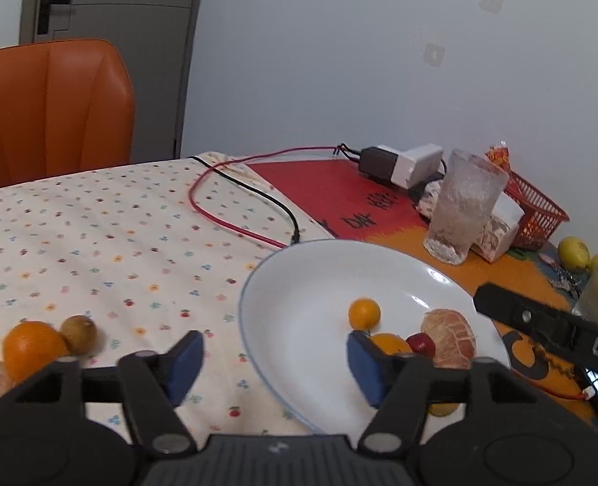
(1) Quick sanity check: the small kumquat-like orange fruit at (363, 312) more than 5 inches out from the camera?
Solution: Yes.
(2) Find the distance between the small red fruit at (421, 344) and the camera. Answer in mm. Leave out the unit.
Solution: 249
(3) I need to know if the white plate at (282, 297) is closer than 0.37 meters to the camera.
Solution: Yes.
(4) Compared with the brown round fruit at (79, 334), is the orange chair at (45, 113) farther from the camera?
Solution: Yes.
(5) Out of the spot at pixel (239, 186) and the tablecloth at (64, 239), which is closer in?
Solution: tablecloth at (64, 239)
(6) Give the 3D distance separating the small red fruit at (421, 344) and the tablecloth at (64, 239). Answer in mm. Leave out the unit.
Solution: 331
